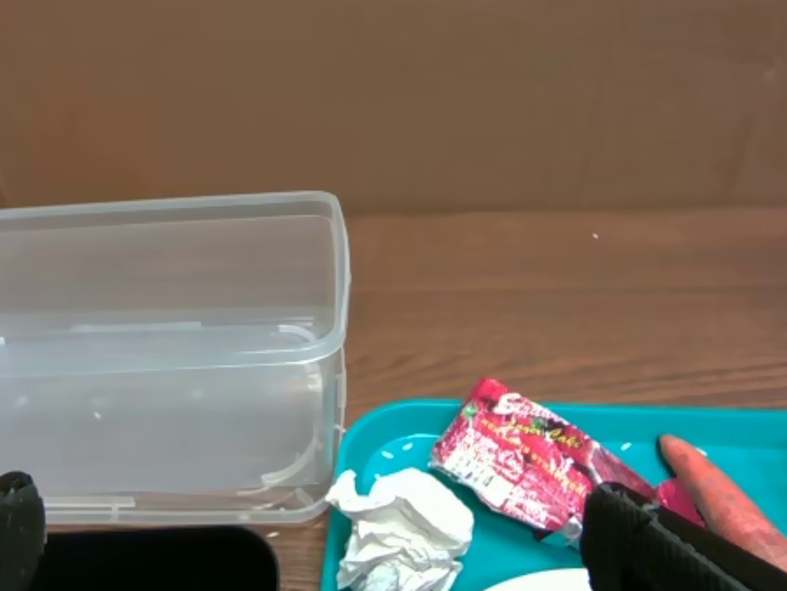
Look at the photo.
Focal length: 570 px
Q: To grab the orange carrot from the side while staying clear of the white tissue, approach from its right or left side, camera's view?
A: Right.
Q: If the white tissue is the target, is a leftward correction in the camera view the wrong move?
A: Yes.
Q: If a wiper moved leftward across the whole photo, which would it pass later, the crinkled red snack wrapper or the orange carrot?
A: The crinkled red snack wrapper.
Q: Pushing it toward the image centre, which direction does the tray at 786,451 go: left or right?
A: Left.
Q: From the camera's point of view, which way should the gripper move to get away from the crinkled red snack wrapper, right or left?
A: Left.
